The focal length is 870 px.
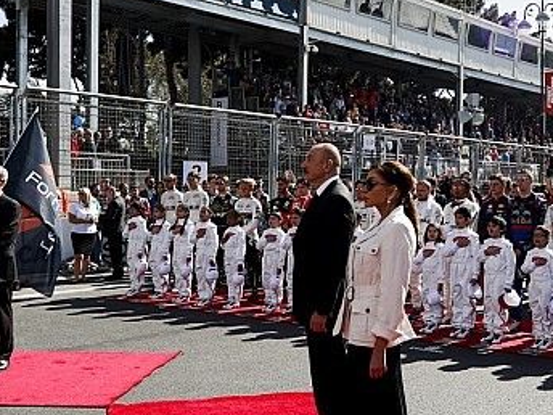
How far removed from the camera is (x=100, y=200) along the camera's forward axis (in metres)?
16.2

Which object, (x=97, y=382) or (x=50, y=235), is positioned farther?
(x=50, y=235)

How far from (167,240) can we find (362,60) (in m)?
21.4

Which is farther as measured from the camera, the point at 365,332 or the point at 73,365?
the point at 73,365

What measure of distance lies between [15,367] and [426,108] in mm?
32488

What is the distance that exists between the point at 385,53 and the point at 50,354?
24587 millimetres

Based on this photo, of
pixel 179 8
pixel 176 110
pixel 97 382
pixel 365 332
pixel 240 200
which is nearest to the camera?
pixel 365 332

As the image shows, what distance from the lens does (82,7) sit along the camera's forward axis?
25.3 meters

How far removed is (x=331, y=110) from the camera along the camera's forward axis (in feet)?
103

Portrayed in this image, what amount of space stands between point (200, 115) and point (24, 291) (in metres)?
4.67

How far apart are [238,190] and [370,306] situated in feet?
28.7

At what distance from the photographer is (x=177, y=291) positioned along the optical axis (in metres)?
13.9

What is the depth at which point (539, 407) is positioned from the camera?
7086mm

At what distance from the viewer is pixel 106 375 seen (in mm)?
8266

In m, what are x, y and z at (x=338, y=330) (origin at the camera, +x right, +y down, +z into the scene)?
(0.35, 0.70, 4.92)

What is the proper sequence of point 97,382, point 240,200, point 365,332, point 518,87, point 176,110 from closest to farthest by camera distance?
point 365,332 < point 97,382 < point 240,200 < point 176,110 < point 518,87

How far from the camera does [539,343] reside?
9815 millimetres

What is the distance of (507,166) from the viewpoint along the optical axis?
2006 cm

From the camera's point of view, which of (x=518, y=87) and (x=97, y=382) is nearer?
(x=97, y=382)

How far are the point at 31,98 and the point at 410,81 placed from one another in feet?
88.0

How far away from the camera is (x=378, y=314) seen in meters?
4.45

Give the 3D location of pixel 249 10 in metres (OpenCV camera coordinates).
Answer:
(-0.78, -6.03, 26.79)

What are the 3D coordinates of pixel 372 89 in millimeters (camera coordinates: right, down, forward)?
(4038, -4973, 36352)
